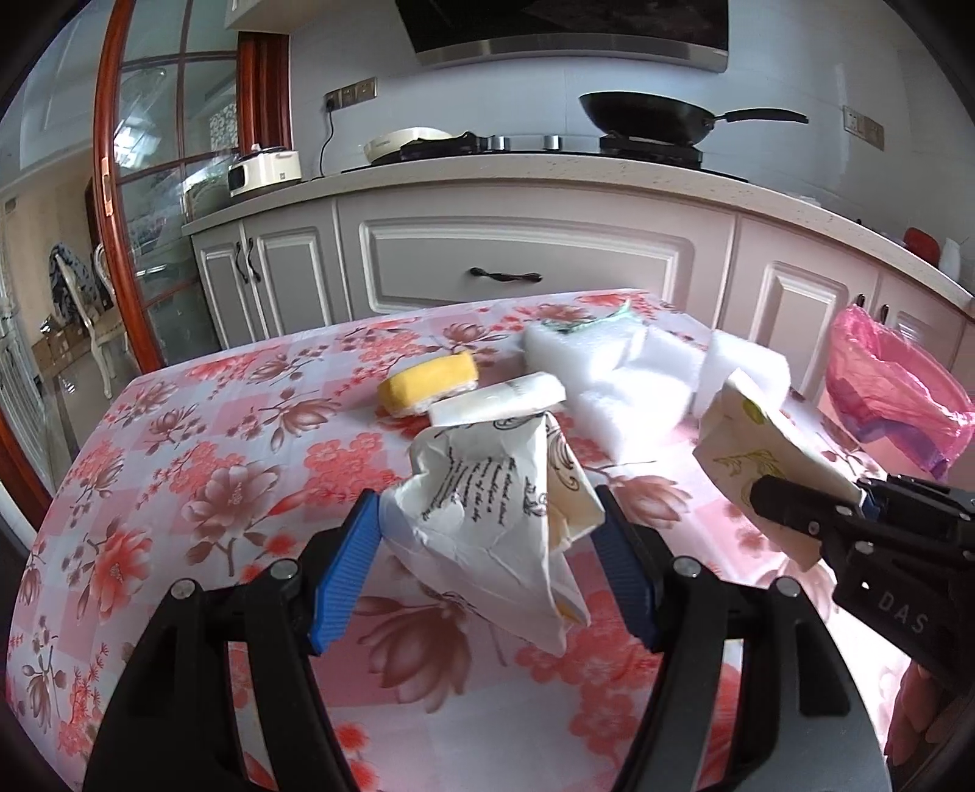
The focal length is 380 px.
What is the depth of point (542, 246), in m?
0.563
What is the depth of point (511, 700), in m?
0.119
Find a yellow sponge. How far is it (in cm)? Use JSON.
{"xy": [414, 388], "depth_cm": 24.3}
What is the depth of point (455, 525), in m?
0.096
